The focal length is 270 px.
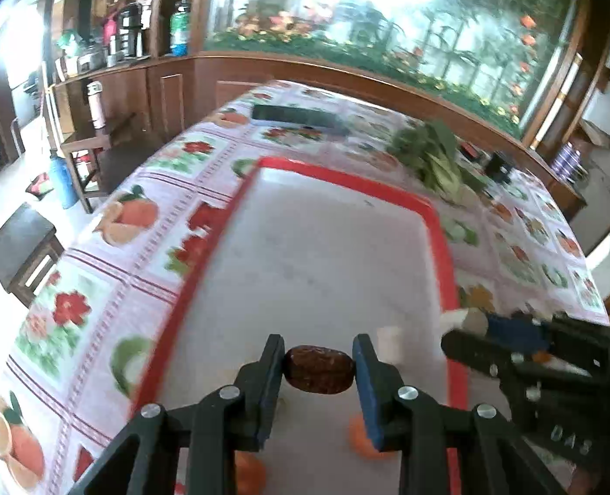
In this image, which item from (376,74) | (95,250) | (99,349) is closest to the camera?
(99,349)

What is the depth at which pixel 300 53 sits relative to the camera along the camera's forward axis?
3.269ft

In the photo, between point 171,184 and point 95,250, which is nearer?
point 95,250

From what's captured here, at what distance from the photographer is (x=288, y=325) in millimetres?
186

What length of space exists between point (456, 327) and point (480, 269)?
182 mm

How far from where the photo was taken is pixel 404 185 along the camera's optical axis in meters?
0.346

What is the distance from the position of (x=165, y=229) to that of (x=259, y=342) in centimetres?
13.5

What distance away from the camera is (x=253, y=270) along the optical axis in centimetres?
21.1

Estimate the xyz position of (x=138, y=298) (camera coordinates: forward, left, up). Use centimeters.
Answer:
(17.5, 12.9, -3.6)

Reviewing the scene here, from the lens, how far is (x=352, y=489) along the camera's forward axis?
0.113m

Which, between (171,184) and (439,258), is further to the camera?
(171,184)

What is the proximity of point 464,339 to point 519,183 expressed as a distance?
621mm

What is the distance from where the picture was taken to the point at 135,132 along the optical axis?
111.6cm

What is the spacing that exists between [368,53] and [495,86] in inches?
27.16

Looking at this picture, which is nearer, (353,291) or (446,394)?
(446,394)

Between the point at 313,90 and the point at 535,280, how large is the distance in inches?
22.88

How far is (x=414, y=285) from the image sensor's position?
0.229 metres

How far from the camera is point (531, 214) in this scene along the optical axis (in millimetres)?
412

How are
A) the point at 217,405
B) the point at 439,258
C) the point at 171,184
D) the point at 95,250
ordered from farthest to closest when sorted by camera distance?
the point at 171,184 > the point at 439,258 > the point at 95,250 > the point at 217,405

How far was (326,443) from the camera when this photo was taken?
133 millimetres

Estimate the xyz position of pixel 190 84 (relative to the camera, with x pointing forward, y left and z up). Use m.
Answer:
(1.085, 0.585, 0.843)

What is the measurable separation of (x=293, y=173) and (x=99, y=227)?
0.210 m

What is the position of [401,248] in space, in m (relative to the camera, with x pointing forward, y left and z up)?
(0.258, -0.097, 0.000)
